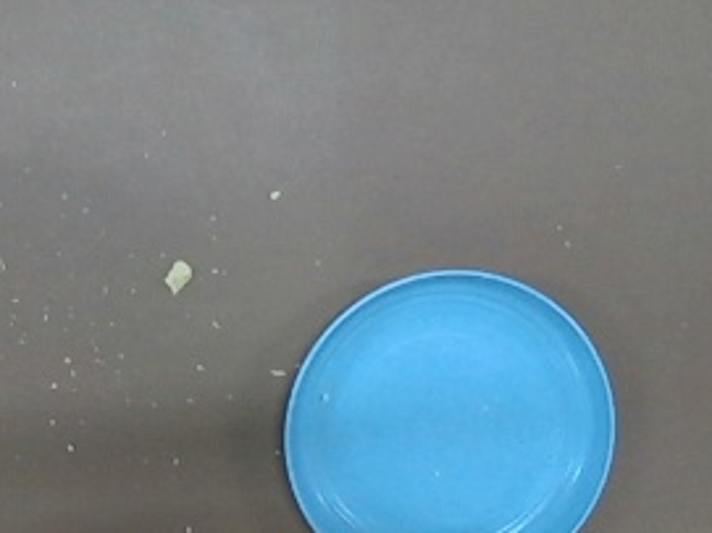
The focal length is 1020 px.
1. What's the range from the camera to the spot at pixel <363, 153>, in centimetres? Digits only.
61.5
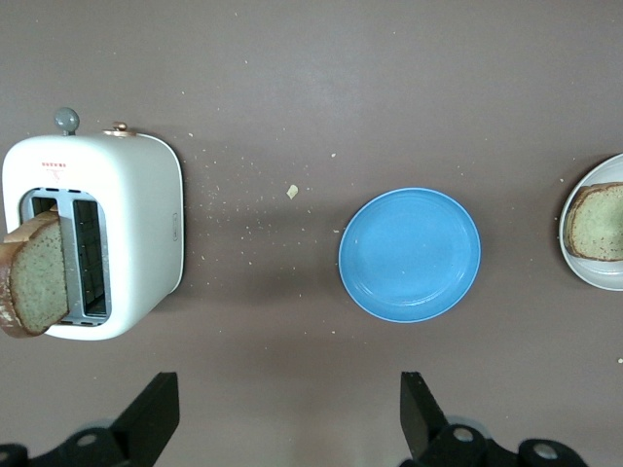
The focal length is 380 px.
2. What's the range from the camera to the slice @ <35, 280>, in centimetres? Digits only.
35.4
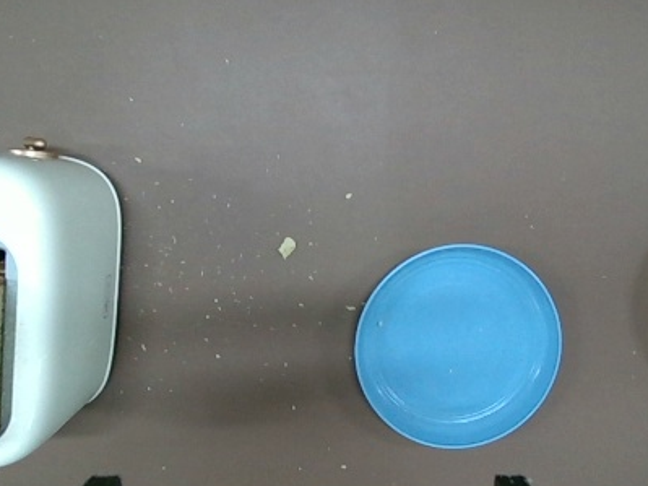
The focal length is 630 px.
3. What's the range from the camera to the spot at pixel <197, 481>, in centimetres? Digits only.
61.8
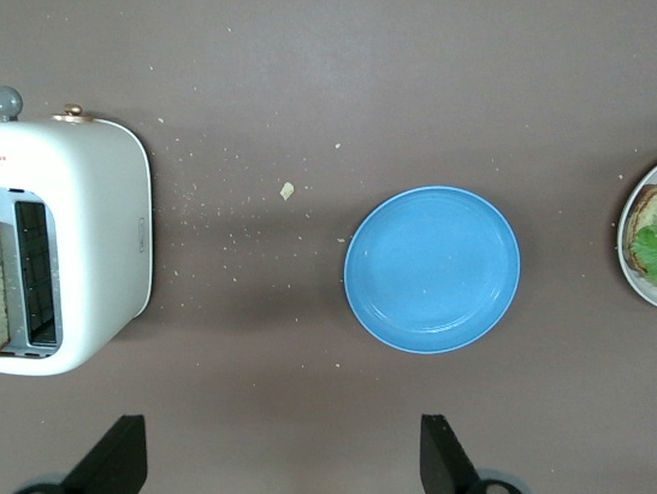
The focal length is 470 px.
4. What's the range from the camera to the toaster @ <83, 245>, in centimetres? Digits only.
38.3
